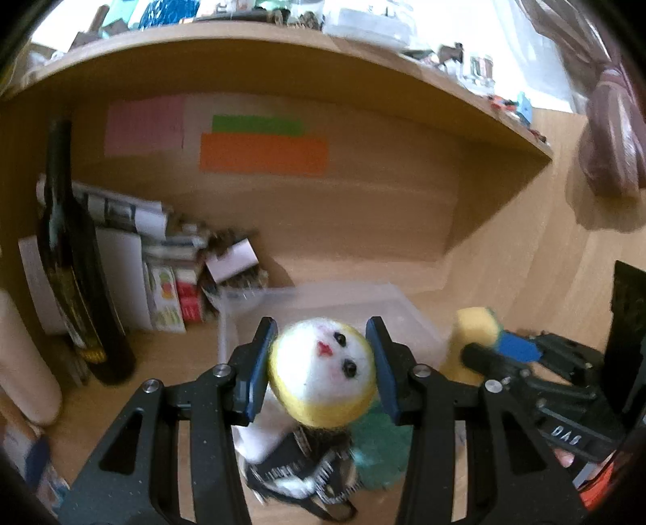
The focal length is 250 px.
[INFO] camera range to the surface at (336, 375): 9 centimeters
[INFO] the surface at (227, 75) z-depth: 21 centimeters
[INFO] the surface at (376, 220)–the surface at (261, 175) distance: 23 centimeters
